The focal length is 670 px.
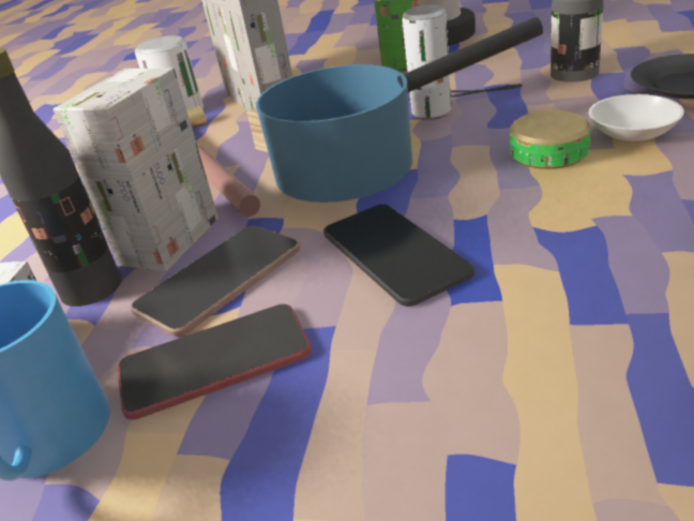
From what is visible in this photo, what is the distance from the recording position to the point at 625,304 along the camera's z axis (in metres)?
0.518

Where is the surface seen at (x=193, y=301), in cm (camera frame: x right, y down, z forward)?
(-13.7, 3.7, 59.5)

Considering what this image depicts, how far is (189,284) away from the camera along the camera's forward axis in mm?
619

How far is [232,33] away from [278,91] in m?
0.186

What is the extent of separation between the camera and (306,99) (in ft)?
2.694

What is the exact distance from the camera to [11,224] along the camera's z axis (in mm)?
800

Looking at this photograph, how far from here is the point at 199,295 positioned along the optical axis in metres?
0.602

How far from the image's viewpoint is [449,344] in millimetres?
511

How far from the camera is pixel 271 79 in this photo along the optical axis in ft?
2.971

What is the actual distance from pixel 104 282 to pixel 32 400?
21.1 cm

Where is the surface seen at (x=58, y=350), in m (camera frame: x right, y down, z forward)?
(-0.191, 0.059, 0.442)

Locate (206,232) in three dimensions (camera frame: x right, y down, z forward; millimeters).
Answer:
(-151, -30, 714)

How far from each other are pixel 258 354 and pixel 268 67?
0.502m

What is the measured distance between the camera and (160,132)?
63.0 cm

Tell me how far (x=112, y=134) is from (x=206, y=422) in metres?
0.267

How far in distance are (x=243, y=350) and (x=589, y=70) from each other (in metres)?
0.643

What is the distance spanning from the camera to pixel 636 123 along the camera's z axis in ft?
2.513

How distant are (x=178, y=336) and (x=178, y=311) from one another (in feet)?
0.089
